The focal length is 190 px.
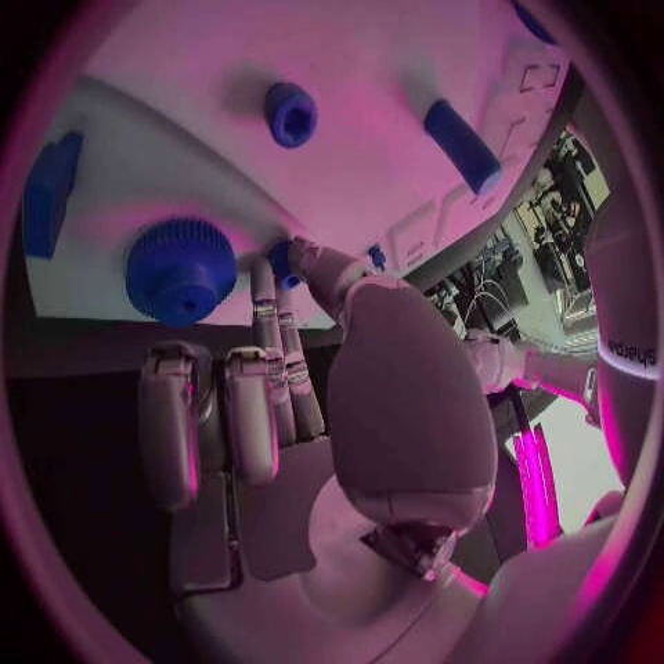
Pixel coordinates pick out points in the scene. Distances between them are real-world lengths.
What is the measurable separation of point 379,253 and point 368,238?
0.075 feet

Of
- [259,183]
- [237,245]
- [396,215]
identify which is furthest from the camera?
[396,215]

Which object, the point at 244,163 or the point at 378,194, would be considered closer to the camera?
the point at 244,163

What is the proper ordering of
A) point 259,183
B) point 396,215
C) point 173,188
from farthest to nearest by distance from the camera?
1. point 396,215
2. point 259,183
3. point 173,188

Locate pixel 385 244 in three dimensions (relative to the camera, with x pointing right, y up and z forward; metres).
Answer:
(0.060, 0.074, 0.181)

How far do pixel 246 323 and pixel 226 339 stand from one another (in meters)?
0.03

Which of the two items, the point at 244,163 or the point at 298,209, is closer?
the point at 244,163

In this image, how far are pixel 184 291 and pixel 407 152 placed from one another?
0.443 feet

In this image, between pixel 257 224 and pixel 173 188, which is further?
pixel 257 224

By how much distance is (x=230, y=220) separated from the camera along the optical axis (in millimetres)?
85

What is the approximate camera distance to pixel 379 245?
17.8 cm

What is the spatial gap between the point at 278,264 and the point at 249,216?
3.8 centimetres

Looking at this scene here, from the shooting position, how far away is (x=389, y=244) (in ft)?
0.61

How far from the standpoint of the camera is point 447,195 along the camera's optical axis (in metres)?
0.14

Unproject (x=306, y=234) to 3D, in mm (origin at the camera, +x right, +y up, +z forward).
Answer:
(-14, 55, 123)

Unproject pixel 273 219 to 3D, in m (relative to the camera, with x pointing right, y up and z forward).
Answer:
(-0.031, 0.053, 0.098)

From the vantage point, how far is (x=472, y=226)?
24.6cm

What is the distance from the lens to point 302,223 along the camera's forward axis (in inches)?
4.38

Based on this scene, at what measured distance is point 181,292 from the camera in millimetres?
73

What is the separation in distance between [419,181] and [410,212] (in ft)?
0.11

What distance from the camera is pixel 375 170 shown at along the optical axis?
3.66 inches

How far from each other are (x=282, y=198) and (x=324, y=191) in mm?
25

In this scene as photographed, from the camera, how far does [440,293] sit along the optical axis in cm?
141.6
